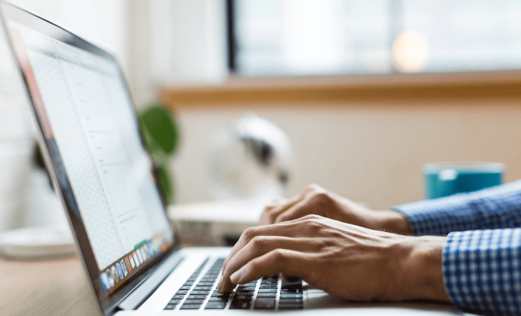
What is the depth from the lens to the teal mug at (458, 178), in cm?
79.2
